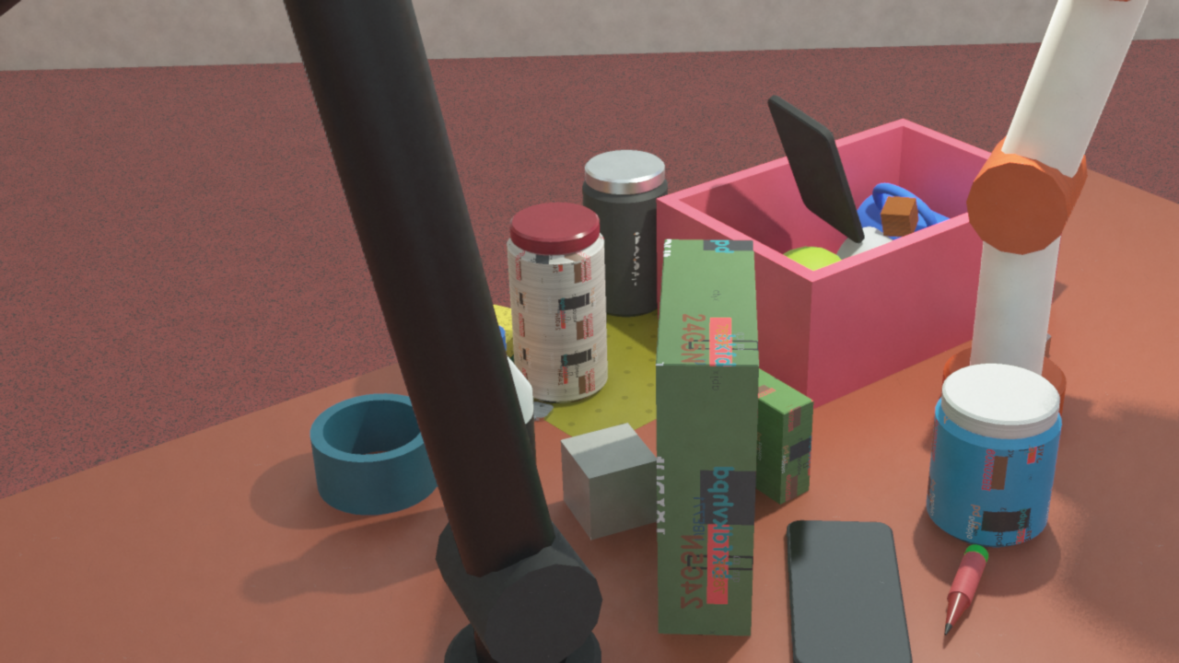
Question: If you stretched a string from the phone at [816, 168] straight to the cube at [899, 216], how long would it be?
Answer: The distance is about 0.3 feet.

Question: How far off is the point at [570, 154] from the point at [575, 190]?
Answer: Looks like 0.7 feet.

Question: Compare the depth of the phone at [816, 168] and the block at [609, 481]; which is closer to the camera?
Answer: the block

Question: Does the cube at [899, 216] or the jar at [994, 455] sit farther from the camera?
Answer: Farther: the cube

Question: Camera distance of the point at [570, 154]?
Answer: Its depth is about 11.1 feet.

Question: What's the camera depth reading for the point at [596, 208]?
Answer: About 4.3 feet from the camera.

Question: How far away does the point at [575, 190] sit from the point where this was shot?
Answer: Its depth is about 10.5 feet.

